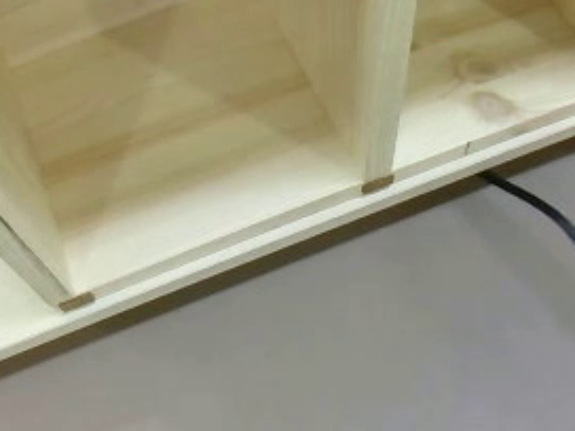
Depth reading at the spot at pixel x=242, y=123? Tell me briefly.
Around 47.6 cm.
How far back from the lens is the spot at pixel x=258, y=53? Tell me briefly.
Estimated at 50.0 cm.
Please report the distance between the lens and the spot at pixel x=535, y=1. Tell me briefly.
Depth: 51.0 cm.
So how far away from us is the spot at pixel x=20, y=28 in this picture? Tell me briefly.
Close to 47.7 cm.
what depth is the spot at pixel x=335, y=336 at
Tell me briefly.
It's roughly 48.2 cm from the lens.
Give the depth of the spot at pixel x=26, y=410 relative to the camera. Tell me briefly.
Depth: 47.1 cm.
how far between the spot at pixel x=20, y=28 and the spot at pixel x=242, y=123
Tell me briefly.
Looks like 16.2 cm.
